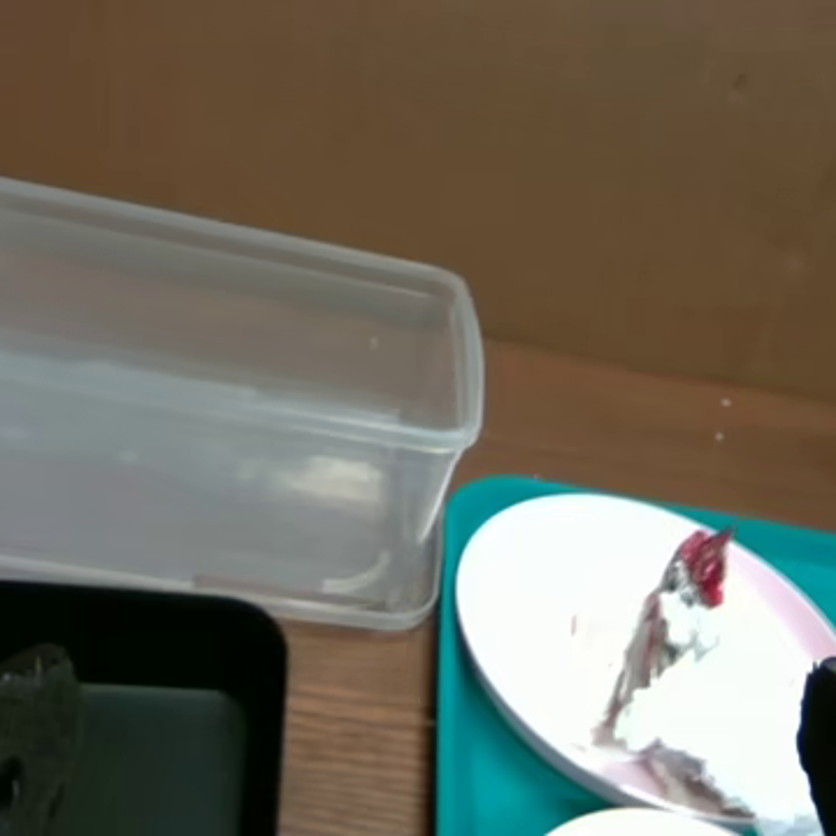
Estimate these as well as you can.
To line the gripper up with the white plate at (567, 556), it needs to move 6.3 centimeters right.
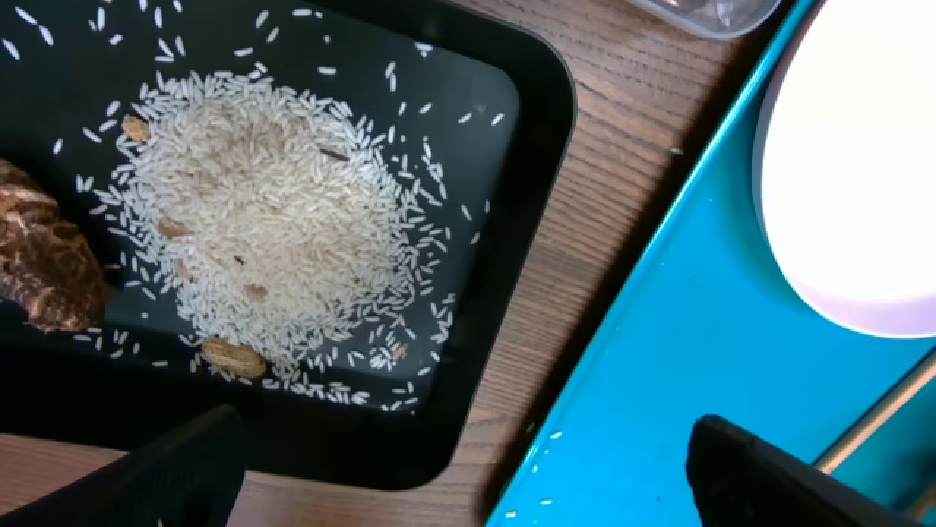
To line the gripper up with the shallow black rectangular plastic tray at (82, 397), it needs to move 16.4 centimeters left.
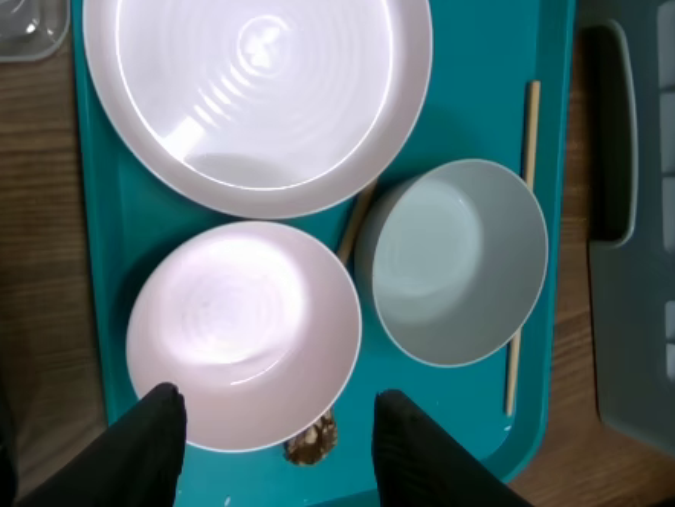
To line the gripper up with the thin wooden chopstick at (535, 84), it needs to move 16.9 centimeters right.
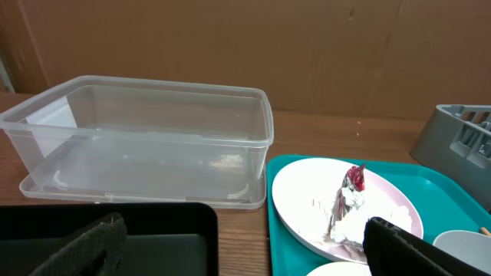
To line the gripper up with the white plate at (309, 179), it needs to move 9.5 centimeters right.
